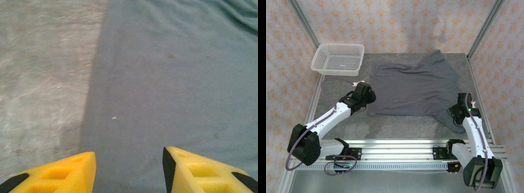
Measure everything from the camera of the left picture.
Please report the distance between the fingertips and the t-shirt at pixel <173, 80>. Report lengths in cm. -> 18.3
